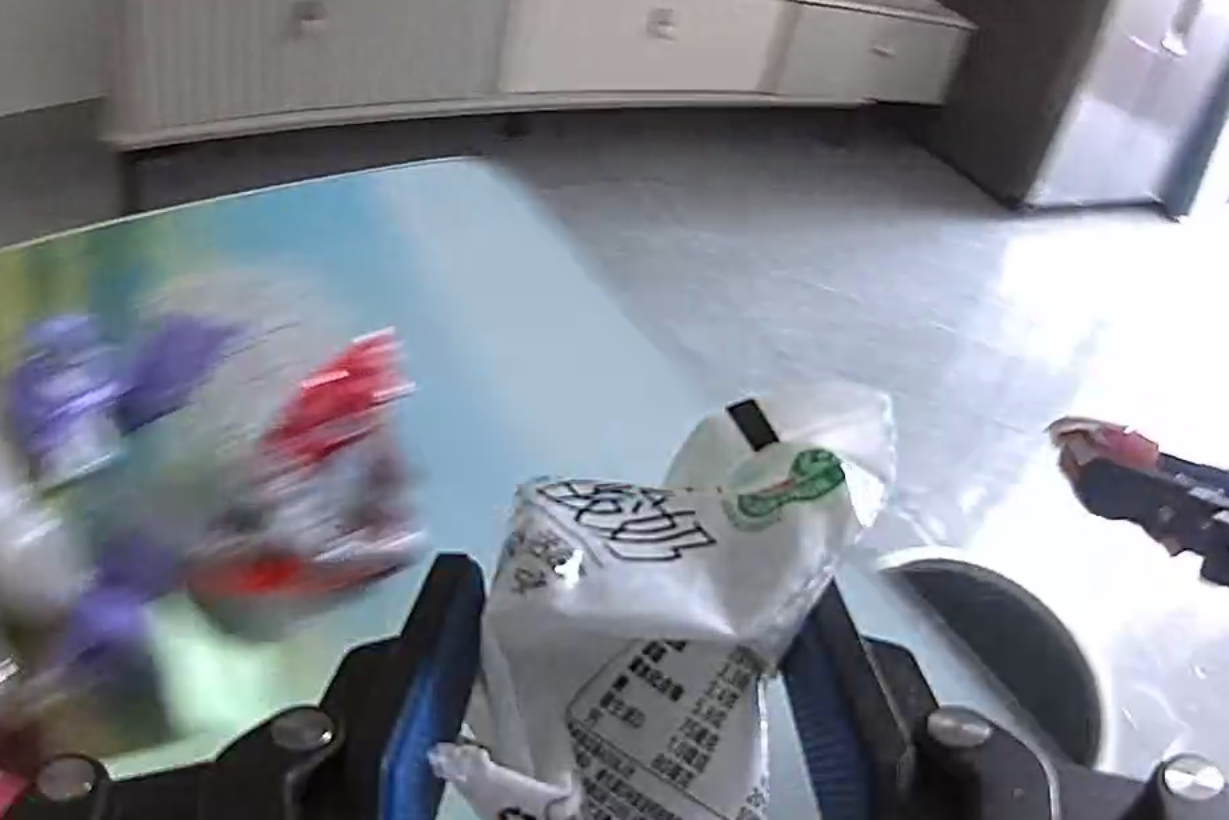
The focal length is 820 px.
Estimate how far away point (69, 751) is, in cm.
18.4
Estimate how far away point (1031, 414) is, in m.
1.22
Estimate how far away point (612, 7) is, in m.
1.33
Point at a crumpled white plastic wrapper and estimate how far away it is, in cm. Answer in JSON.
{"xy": [671, 660], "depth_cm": 10.7}
